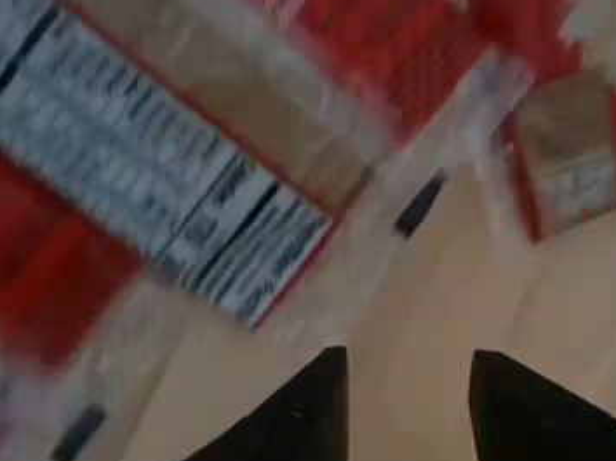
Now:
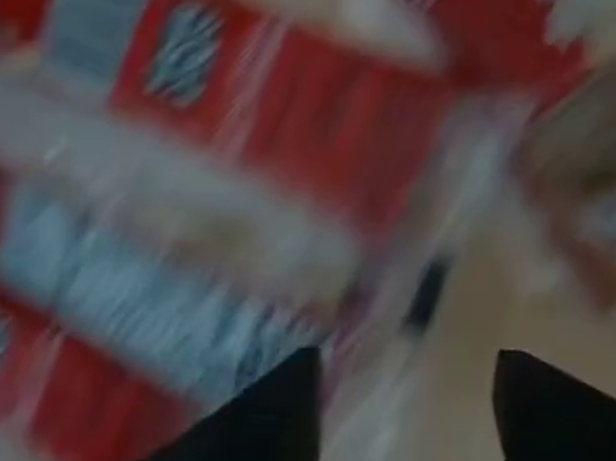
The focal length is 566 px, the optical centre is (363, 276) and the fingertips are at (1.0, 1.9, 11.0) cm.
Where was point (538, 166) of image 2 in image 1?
[521, 125]
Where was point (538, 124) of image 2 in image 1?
[534, 93]
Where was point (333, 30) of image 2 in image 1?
out of view
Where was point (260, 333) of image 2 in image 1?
[259, 209]
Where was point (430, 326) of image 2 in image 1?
[415, 232]
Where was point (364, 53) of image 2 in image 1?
out of view
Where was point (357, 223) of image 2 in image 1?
[387, 127]
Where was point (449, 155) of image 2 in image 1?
[466, 88]
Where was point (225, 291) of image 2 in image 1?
[228, 156]
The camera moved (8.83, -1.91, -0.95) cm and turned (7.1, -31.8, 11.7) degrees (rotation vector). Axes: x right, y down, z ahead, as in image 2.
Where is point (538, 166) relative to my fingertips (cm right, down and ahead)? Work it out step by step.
Match in image 1: (521, 125)
Lens distortion: small
Corrected for the turn = (521, 125) rotated by (-7.1, 31.8, -11.7) degrees = (912, 78)
Shift in x = 912 − 538 = 374 px
Pixels from centre = 912 − 363 = 549 px
Depth = (focal length × move right − pixels from centre × move ahead) / shift = (566 × 8.83 − 549 × (-0.95)) / 374 = (4997.78 − (-521.55)) / 374 = 5519.33 / 374 = 14.8 cm
Right of the camera = (x − centre x) × depth / focal length = (538 − 363) × 14.8 / 566 = 4.6 cm
Down from the camera = (y − centre y) × depth / focal length = (166 − 276) × 14.8 / 566 = -2.9 cm
Offset = (right, down, depth) − fingertips = (4.6, -2.9, 14.8) − (1.0, 1.9, 11.0) = (3.6, -4.8, 3.8) cm
Between the fingers? no
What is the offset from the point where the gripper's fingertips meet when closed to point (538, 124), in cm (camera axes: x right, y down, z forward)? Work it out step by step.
Match in image 1: (534, 93)
Lens distortion: small
Corrected for the turn = (534, 93) rotated by (-7.1, 31.8, -11.7) degrees = (921, 32)
Shift in x = 921 − 538 = 383 px
Pixels from centre = 921 − 363 = 558 px
Depth = (focal length × move right − pixels from centre × move ahead) / shift = (566 × 8.83 − 558 × (-0.95)) / 383 = (4997.78 − (-530.1)) / 383 = 5527.88 / 383 = 14.4 cm
Right of the camera = (x − centre x) × depth / focal length = (538 − 363) × 14.4 / 566 = 4.5 cm
Down from the camera = (y − centre y) × depth / focal length = (124 − 276) × 14.4 / 566 = -3.9 cm
Offset = (right, down, depth) − fingertips = (4.5, -3.9, 14.4) − (1.0, 1.9, 11.0) = (3.5, -5.8, 3.4) cm
Between the fingers? no
